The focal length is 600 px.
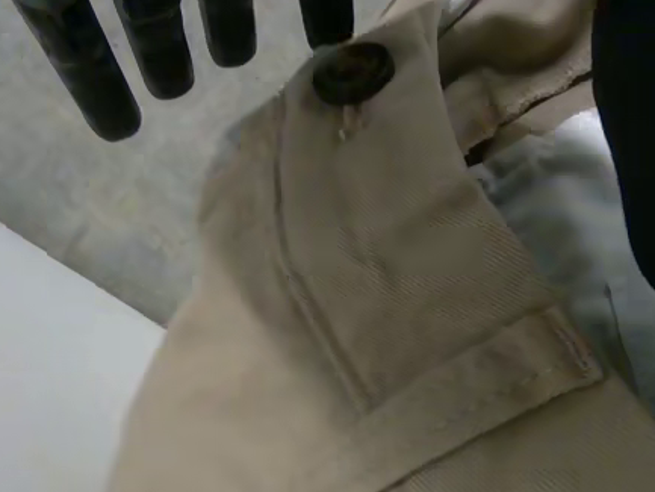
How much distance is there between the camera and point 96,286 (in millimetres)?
471

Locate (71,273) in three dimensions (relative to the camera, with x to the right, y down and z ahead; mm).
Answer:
(-198, 21, 463)

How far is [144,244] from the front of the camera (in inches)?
19.11

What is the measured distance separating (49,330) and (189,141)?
17.7cm

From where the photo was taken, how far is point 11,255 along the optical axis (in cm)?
42.9

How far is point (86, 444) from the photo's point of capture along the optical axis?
1.127 feet

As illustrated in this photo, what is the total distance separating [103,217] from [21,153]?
0.074 m

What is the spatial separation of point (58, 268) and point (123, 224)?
59 millimetres

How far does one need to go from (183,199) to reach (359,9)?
0.683 ft

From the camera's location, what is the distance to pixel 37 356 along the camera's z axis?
37.2cm

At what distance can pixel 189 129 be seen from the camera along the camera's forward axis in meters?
0.472

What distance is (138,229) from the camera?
48.2cm

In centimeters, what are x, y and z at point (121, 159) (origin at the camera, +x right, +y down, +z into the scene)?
(-16.0, -6.7, 46.7)

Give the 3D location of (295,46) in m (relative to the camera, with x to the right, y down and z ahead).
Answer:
(-0.025, -0.159, 0.474)

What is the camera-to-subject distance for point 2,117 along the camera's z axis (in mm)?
442

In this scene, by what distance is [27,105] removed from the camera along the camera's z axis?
17.49 inches

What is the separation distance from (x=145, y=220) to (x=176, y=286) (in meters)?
0.061
